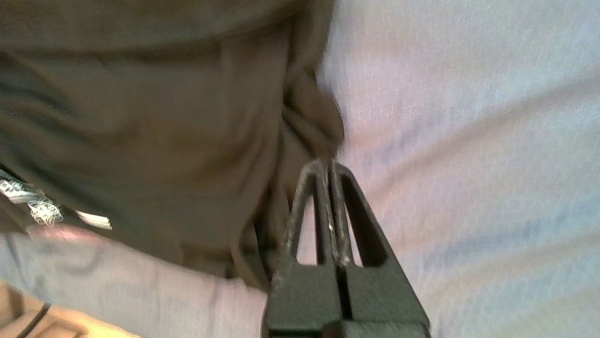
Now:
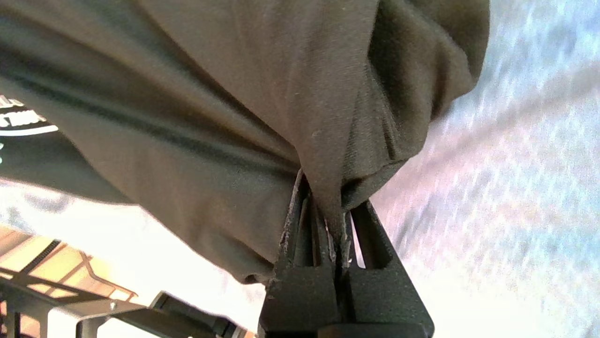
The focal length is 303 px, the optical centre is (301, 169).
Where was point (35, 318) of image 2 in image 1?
out of view
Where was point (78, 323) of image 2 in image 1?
out of view
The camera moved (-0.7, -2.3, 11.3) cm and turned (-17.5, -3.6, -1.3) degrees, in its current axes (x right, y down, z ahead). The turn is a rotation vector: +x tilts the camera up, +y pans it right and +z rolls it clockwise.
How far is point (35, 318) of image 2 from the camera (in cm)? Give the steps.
Match in image 1: out of view, so can't triangulate
Estimated depth: about 46.4 cm
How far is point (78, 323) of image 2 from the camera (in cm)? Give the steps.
Match in image 1: out of view, so can't triangulate
Estimated depth: about 43.7 cm
